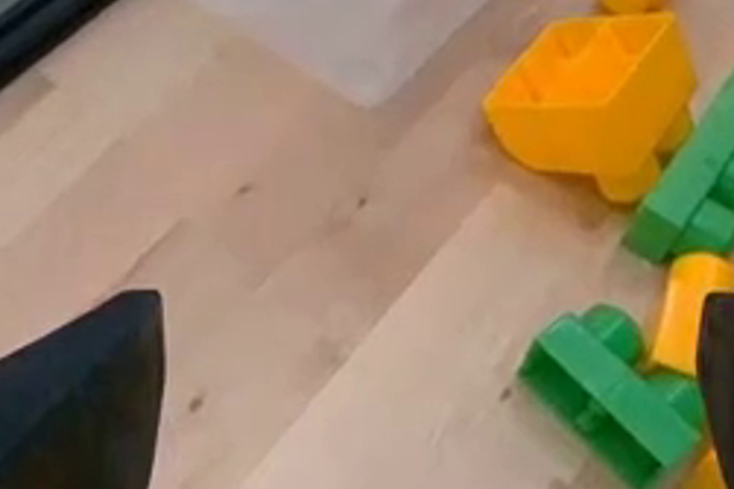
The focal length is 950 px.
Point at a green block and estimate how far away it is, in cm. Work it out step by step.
Location: (633, 414)
Edge pixels: (553, 325), (685, 458)
Span in pixels = √((685 - 553)² + (458 - 325)²) = 187 px
True span ≈ 6.2 cm
Distance = focal length · true span / span in pixels = 950 · 6.2 / 187 = 31.5 cm
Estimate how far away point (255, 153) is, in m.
0.426
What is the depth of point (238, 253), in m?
0.396
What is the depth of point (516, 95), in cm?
40.8
